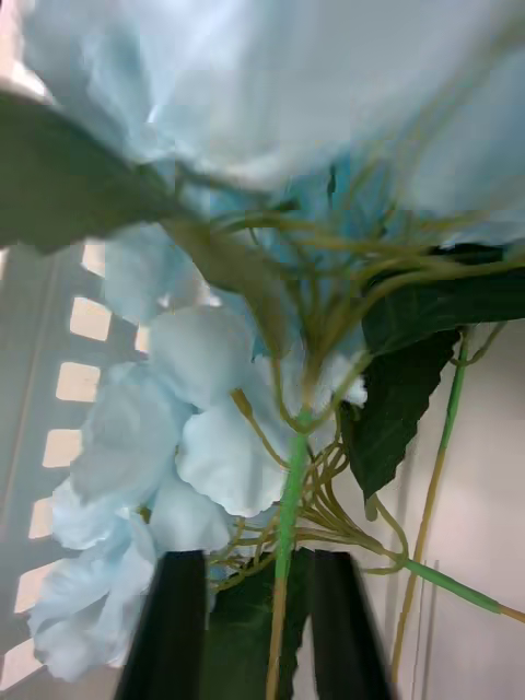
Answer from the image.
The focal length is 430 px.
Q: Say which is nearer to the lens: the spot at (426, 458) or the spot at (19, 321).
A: the spot at (19, 321)
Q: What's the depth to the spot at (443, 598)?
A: 177 mm
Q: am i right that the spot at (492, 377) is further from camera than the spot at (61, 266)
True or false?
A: true
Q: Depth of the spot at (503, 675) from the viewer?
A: 167 mm
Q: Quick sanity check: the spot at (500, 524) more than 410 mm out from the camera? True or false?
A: false
